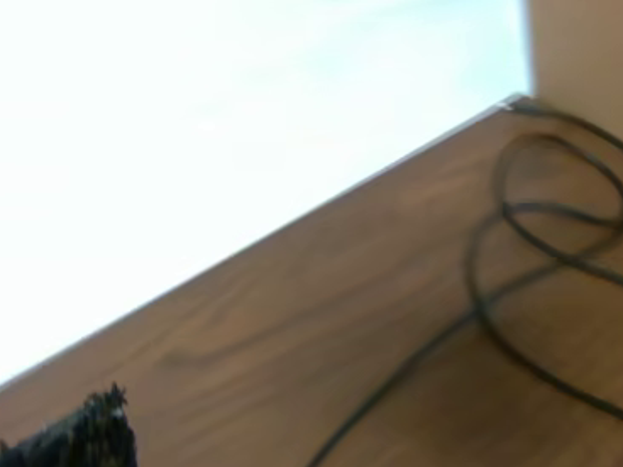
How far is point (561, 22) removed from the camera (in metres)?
0.43

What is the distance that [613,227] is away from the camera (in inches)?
14.57

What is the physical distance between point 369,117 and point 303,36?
0.301 ft

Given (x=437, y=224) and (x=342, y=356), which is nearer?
(x=342, y=356)

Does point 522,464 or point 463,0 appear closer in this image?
point 522,464

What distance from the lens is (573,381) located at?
30.5cm

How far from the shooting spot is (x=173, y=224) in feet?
1.47

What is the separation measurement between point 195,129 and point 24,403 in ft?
0.80

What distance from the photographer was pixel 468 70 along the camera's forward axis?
478mm

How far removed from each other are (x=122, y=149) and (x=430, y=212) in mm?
235

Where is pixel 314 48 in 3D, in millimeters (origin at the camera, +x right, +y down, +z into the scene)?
(3, -139, 416)

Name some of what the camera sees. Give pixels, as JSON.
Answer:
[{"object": "cables", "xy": [593, 268]}]

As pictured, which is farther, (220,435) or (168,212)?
(168,212)

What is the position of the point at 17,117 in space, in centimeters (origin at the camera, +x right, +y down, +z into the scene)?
(-18.1, -7.3, 37.0)

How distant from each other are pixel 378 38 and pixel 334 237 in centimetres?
16.4

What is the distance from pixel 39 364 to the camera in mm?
469

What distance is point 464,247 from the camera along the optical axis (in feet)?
1.33

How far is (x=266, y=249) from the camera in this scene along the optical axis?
479mm
